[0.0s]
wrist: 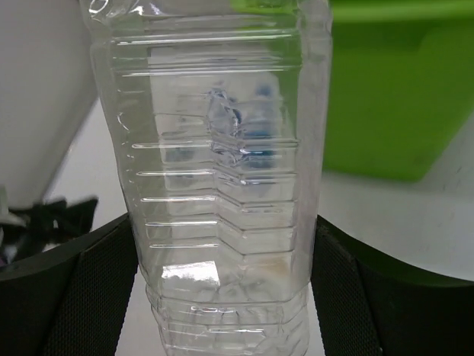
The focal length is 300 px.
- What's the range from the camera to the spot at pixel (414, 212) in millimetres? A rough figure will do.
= 525
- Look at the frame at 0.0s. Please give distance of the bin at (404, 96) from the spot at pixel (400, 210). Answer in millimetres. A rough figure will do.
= 272
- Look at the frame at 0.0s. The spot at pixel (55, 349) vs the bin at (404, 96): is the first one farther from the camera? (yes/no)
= No.
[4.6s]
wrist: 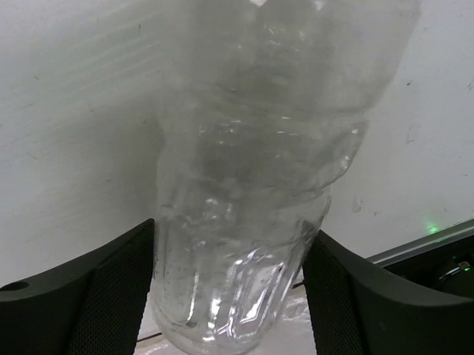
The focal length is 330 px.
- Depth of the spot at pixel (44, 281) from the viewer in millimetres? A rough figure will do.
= 78
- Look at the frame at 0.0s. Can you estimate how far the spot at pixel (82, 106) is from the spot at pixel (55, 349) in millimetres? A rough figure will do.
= 1033
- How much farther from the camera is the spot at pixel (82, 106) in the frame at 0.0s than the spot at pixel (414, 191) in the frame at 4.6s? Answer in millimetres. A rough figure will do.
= 773
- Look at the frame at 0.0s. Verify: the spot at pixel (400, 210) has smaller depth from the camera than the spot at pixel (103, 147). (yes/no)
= Yes.
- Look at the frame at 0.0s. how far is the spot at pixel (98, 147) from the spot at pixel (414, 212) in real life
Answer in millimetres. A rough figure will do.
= 787
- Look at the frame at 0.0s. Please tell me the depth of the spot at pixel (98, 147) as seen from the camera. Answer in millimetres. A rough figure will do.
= 840
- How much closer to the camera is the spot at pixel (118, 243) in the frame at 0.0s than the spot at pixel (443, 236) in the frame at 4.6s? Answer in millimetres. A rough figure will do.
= 109
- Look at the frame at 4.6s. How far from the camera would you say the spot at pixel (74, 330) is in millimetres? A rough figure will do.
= 75
